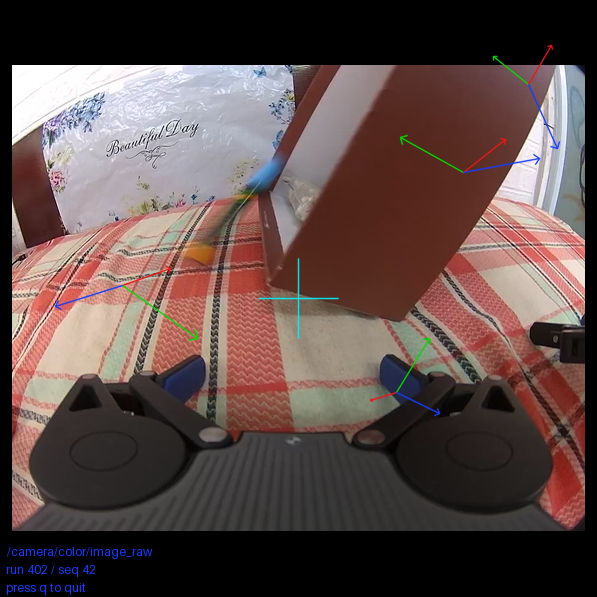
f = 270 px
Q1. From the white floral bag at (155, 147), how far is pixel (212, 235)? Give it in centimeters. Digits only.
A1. 20.9

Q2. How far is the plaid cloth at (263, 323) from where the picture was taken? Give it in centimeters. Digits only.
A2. 16.4

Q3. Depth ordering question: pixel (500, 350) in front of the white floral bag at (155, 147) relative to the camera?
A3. Yes

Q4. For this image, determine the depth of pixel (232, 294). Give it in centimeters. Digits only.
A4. 18.8

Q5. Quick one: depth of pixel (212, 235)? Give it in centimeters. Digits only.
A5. 26.8

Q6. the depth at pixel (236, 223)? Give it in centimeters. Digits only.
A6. 28.4

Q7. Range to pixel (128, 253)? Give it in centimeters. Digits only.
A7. 25.0

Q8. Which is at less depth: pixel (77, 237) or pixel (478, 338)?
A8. pixel (478, 338)

